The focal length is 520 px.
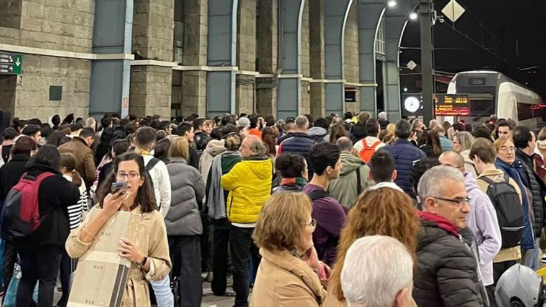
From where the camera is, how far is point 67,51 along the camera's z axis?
43.9 feet

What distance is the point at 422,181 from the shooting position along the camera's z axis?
109 inches

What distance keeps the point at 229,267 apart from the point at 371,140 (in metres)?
2.54

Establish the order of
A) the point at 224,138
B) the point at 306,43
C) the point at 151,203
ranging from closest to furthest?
the point at 151,203 → the point at 224,138 → the point at 306,43

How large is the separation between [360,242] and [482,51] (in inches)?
1599

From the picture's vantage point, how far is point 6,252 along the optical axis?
206 inches

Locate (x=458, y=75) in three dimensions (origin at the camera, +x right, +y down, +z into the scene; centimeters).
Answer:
(637, -267, 1783)

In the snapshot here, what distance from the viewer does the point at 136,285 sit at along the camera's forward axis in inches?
119

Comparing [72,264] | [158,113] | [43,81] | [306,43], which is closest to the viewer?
[72,264]

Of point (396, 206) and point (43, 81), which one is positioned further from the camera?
point (43, 81)

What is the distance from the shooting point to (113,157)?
594 centimetres

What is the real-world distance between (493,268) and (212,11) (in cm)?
1588

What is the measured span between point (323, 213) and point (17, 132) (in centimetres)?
666

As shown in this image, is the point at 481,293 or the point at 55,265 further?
the point at 55,265

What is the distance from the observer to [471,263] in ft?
7.72

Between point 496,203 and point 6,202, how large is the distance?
4080 mm

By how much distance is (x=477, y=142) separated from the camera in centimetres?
452

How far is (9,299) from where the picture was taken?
5117 mm

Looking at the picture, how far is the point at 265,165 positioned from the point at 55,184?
204 cm

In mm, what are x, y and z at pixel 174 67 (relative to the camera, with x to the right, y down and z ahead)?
(-3413, -2971, 17984)

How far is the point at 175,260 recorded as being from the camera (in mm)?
5145

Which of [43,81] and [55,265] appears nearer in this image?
[55,265]

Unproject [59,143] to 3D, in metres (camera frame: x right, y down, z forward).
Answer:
(-2.74, -0.13, 6.66)
